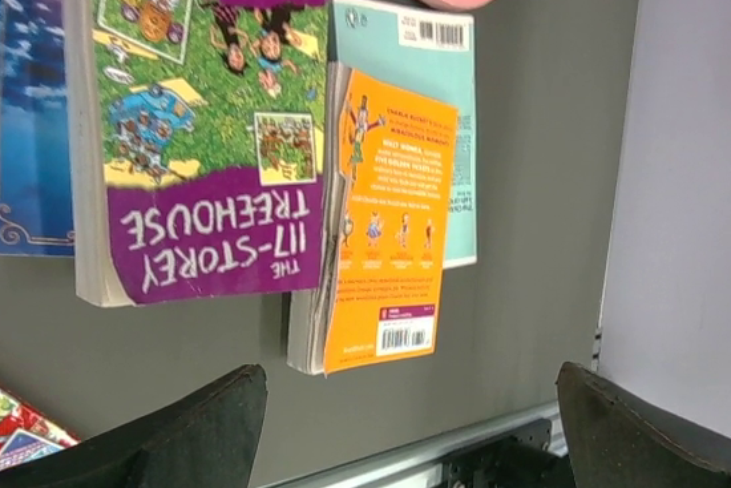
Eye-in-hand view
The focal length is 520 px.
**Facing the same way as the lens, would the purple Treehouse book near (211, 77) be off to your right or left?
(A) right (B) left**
(B)

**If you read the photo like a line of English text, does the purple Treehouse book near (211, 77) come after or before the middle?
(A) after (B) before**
(B)

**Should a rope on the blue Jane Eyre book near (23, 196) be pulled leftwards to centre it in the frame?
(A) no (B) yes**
(A)

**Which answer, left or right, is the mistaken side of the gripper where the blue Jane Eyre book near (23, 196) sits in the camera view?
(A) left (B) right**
(B)

